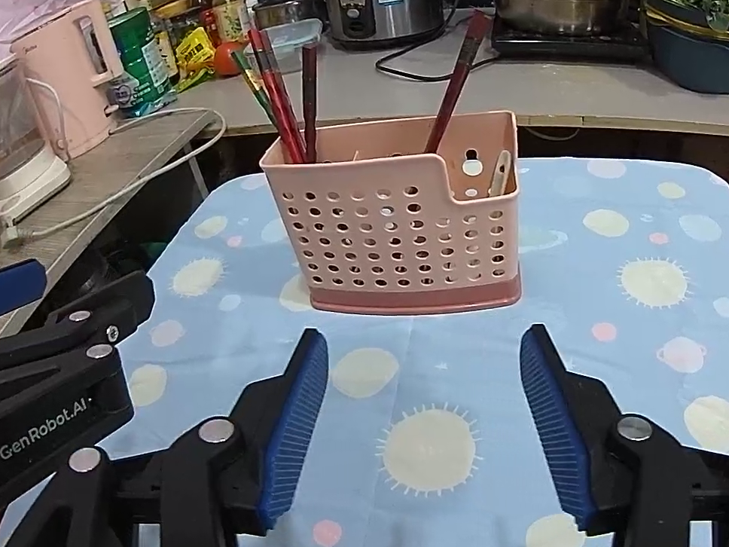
The breadth of the pink utensil basket is about one hundred seventy-eight millimetres.
The estimated depth of the dark red chopstick seen at x=477, y=29 from the camera is two hundred ninety-eight millimetres.
The distance separating the pink utensil basket seen at x=393, y=230 and the dark red chopstick seen at x=477, y=29 is roughly one hundred fifty-five millimetres.
